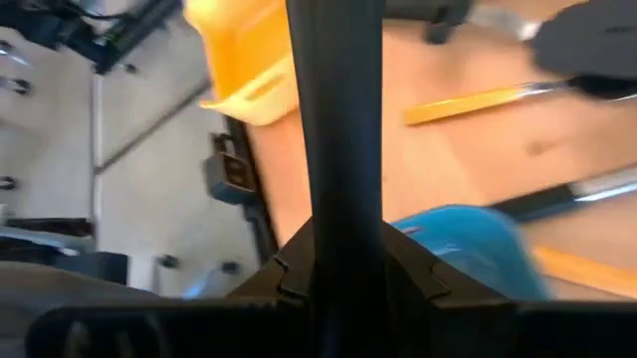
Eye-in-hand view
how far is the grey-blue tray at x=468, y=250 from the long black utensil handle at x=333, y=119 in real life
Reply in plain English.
Straight-line distance, the long black utensil handle at x=333, y=119 to the grey-blue tray at x=468, y=250: 21.2 centimeters.
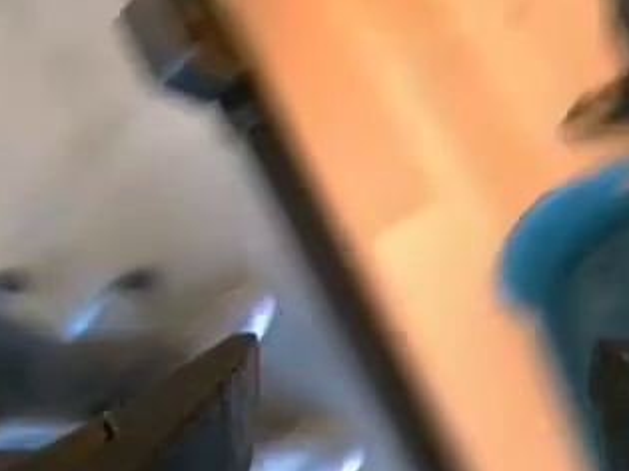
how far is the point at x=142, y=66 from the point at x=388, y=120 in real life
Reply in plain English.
Straight-line distance, the point at x=388, y=120 to the point at x=142, y=66: 11.8 centimeters.
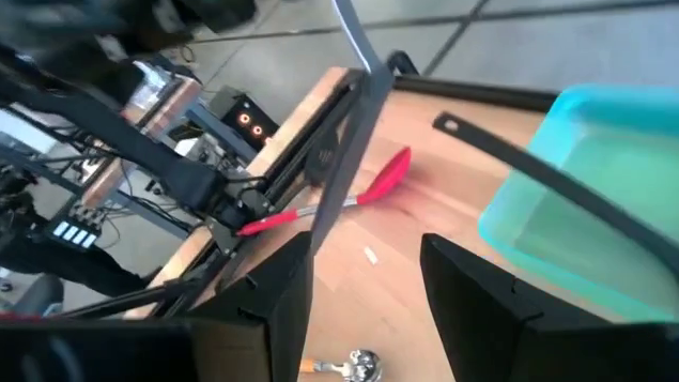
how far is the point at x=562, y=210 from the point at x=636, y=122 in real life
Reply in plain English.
Straight-line distance, the point at x=636, y=122 to the point at x=562, y=210: 10.7 centimeters.
